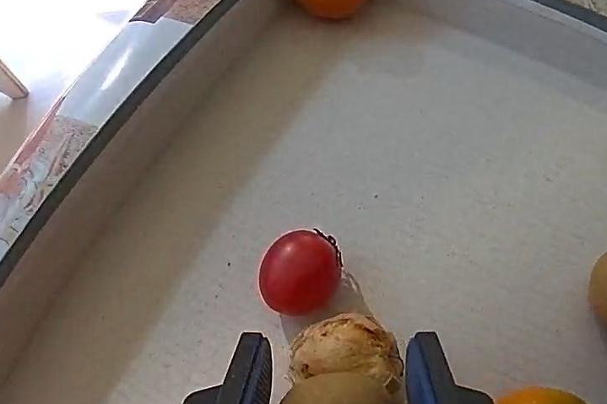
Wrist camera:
With the camera unmoved, the horizontal direction the white tray at [477, 132] must move in to be centred is left.
In this shot, the vertical image direction of the red tomato at [299, 269] with respect to the white tray at [477, 132] is down.
In this photo, the way the white tray at [477, 132] must go, left or right, to reach the red tomato at [299, 269] is left.
